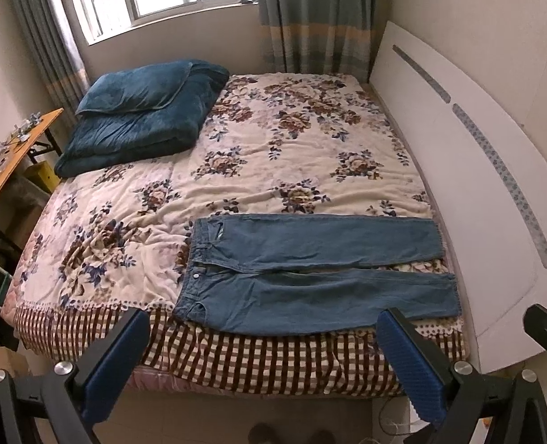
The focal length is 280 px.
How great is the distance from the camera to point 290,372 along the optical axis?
1.956 feet

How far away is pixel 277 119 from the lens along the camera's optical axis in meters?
1.278

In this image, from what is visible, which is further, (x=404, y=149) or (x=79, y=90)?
(x=79, y=90)

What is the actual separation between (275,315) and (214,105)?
1.196 metres

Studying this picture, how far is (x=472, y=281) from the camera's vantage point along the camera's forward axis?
70.8 centimetres

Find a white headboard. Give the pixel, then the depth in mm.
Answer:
(484, 193), 691 mm

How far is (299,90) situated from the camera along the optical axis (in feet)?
4.754

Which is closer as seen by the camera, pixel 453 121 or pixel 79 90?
pixel 453 121

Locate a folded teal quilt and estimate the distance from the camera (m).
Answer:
[144,112], 1.198 m

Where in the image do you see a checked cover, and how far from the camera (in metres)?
[260,353], 0.629 metres

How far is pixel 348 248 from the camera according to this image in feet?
2.698

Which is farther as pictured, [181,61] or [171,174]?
[181,61]

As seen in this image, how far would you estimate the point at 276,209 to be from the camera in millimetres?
946

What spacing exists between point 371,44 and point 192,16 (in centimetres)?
124.2

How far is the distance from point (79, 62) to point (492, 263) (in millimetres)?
2800

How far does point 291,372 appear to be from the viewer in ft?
1.956

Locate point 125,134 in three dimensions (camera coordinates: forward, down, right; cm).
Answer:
(115.4, -43.6, -71.9)

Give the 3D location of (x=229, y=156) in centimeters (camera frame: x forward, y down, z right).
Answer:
(113.7, -27.9, -18.7)

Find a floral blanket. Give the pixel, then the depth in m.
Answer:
[260,158], 1.123 m

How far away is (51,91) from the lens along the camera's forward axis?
160.5cm

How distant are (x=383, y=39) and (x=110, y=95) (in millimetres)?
1704
